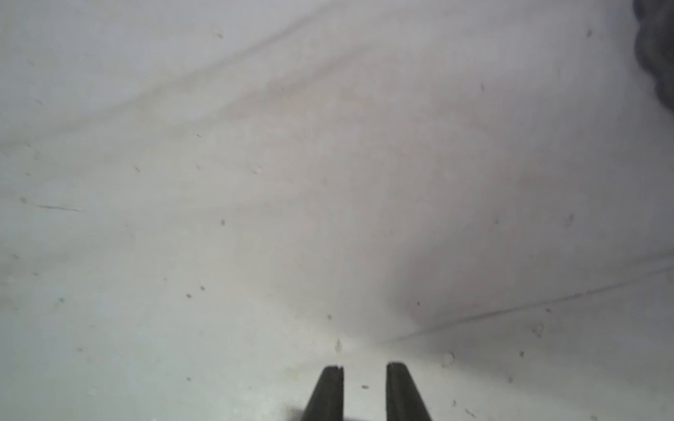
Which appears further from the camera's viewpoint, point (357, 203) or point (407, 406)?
point (357, 203)

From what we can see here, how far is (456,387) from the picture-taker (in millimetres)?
119

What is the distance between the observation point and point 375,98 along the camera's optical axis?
129mm

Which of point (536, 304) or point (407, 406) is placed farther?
point (536, 304)

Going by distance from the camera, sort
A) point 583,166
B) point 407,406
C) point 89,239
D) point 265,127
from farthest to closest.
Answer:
point 89,239 > point 265,127 > point 583,166 > point 407,406

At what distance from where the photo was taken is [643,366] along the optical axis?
0.338 feet

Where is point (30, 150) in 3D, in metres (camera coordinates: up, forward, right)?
(0.028, 0.174, -0.153)

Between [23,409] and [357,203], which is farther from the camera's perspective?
[23,409]

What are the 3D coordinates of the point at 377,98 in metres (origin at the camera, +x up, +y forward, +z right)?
(0.042, 0.129, 0.017)

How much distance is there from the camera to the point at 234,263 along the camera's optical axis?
143mm

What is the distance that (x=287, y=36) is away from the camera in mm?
140

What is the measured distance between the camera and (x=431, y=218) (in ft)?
0.40

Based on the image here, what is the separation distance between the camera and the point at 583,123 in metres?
0.11

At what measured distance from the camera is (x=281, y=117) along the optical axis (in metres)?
0.14

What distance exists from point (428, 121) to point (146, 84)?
0.13m

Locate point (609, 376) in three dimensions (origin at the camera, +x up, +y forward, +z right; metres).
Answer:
(-0.053, 0.106, 0.093)

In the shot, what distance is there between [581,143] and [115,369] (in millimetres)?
211

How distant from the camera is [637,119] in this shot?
0.10m

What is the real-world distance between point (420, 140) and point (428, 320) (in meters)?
0.06

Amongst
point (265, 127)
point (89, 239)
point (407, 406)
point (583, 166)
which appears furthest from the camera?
point (89, 239)

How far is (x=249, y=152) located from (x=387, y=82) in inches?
2.54

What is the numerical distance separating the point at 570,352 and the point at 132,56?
0.22m

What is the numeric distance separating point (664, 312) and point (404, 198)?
0.09 m
